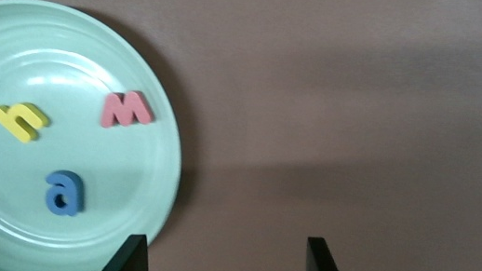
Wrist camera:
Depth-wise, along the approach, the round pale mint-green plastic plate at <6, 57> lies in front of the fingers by 9.5 cm.
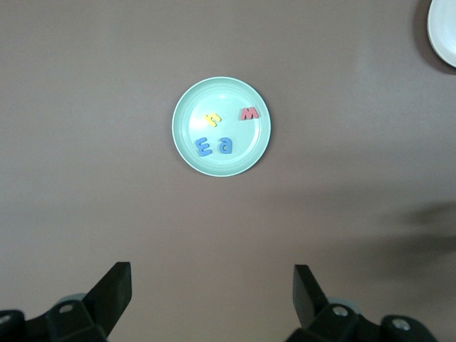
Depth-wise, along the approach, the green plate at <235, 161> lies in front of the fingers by 42.6 cm.
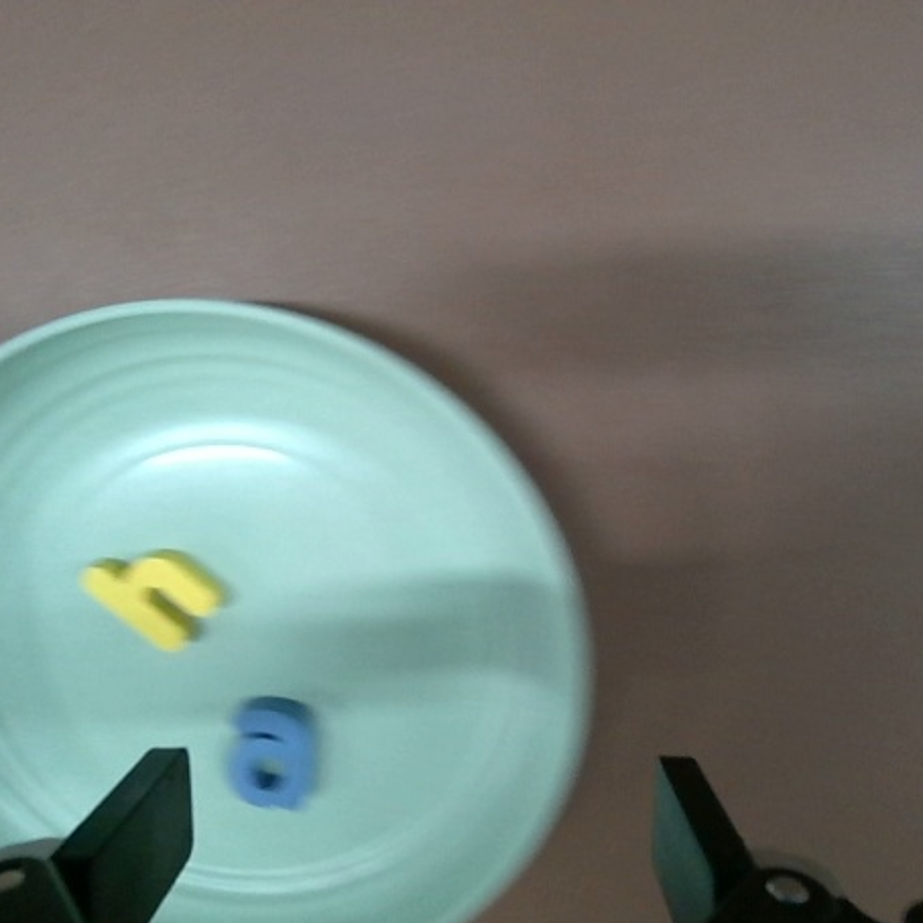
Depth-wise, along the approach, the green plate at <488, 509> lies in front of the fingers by 5.1 cm.
